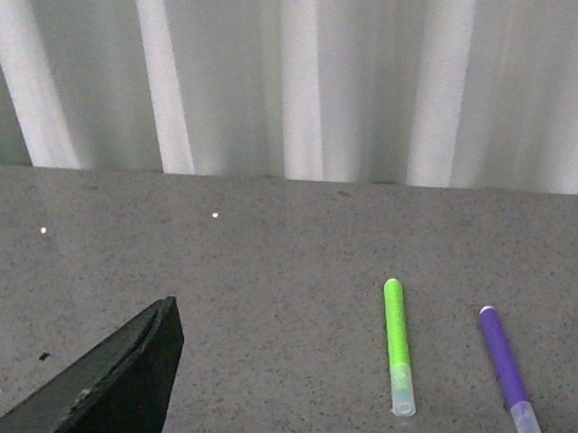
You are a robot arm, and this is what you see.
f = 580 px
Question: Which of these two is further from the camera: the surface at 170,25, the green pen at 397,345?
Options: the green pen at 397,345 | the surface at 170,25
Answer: the surface at 170,25

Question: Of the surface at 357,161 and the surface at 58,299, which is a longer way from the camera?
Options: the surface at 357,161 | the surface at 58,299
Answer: the surface at 357,161

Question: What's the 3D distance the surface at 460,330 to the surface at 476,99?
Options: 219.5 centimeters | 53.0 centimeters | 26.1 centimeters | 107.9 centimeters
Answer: 26.1 centimeters

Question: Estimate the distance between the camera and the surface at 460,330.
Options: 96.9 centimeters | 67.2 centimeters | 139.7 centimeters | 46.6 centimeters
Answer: 46.6 centimeters

